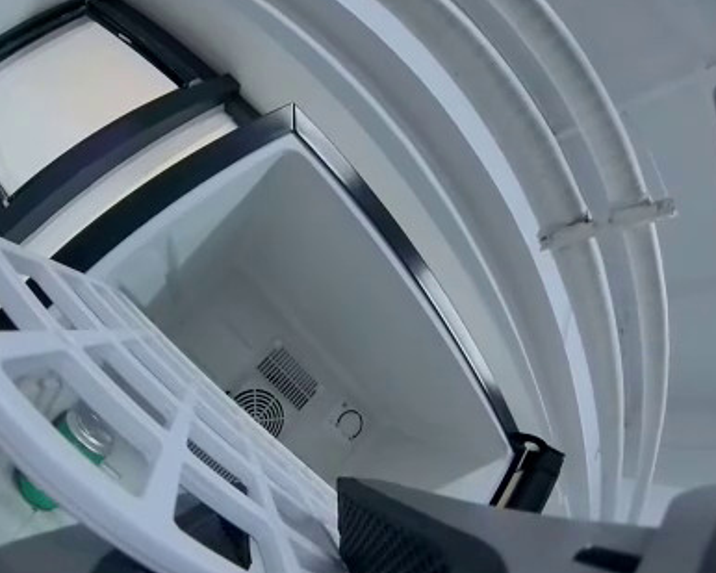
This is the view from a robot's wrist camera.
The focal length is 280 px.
The distance from the camera to the spot at pixel [319, 325] comes out to 33.5 cm.
Measured from the camera, the spot at pixel [349, 93] is 79.5 cm away.
Measured from the camera, the closer of the spot at pixel [303, 260] and the spot at pixel [403, 457] is the spot at pixel [303, 260].
Of the spot at pixel [321, 184] and the spot at pixel [60, 134], the one farther from the camera is the spot at pixel [60, 134].
The spot at pixel [360, 152] lies at roughly 83.4 cm from the camera.
The estimated distance from the spot at pixel [321, 184] to the spot at pixel [349, 93] is 79.0 cm.
